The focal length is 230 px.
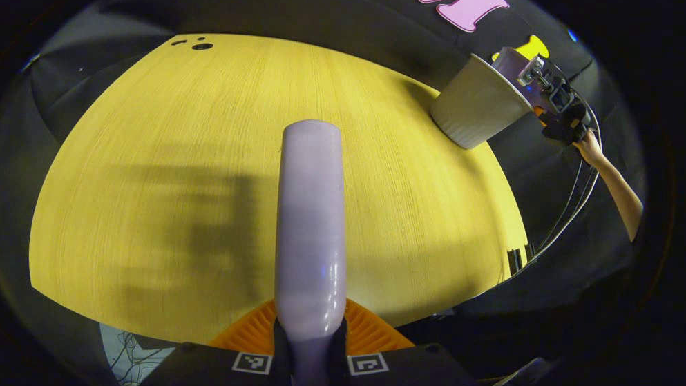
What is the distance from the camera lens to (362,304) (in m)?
0.236

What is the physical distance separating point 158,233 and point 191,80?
324 mm

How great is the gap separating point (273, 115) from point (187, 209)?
20.8 cm

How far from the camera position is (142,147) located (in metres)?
0.200

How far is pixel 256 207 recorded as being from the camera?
237 millimetres

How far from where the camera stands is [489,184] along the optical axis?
0.531m

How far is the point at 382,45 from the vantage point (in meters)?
0.527

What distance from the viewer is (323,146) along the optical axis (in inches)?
5.08

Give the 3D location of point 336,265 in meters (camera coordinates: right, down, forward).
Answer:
(-0.002, 0.042, 0.108)

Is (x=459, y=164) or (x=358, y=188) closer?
(x=358, y=188)

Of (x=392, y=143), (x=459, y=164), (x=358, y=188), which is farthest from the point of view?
(x=459, y=164)

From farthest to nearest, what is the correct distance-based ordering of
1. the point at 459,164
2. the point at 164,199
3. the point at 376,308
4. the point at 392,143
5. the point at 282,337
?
the point at 459,164 → the point at 392,143 → the point at 376,308 → the point at 164,199 → the point at 282,337

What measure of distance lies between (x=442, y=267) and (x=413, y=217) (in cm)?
10.7

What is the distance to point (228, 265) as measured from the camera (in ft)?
0.634

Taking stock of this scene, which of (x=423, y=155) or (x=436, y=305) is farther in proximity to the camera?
(x=423, y=155)

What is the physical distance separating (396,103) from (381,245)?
402 millimetres

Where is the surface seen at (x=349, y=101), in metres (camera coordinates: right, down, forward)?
(0.019, -0.211, 0.418)

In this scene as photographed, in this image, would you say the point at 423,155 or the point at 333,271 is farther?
the point at 423,155

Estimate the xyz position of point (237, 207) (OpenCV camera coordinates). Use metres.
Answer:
(-0.117, 0.018, 0.227)

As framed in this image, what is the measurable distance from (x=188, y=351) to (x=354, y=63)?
0.708 m

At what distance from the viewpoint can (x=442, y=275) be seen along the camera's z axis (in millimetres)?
309

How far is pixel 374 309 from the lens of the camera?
23.9 cm

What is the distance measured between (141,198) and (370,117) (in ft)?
1.361
